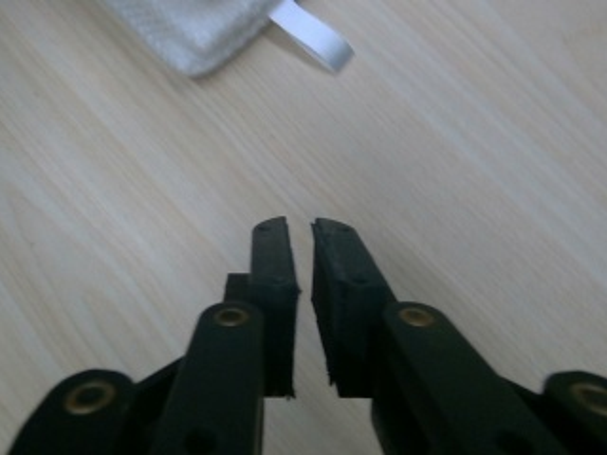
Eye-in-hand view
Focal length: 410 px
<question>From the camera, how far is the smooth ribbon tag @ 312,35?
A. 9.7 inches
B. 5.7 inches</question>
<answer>B.</answer>
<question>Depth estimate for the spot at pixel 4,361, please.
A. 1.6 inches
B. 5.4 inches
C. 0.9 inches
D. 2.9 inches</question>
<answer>B.</answer>
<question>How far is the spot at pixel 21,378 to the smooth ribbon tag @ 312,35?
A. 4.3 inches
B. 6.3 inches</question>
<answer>B.</answer>
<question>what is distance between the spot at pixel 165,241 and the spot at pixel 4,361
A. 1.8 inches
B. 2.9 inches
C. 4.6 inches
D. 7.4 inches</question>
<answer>B.</answer>
